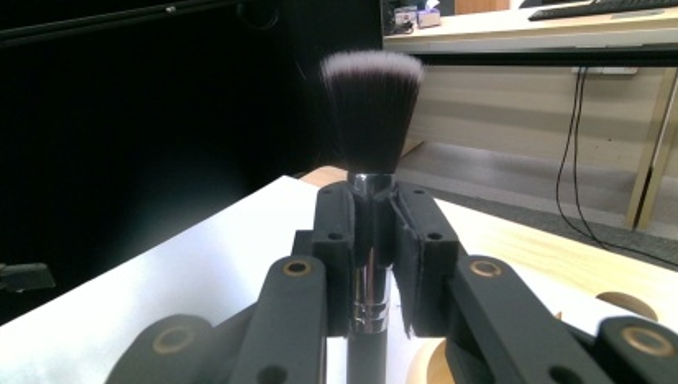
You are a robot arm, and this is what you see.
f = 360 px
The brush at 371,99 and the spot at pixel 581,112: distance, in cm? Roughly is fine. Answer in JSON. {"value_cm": 146}
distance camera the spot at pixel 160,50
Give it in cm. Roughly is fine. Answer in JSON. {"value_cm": 112}
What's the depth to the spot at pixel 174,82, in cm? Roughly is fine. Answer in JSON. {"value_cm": 117}
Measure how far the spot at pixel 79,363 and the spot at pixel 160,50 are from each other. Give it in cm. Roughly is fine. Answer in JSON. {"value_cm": 101}
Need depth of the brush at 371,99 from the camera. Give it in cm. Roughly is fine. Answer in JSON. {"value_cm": 8}
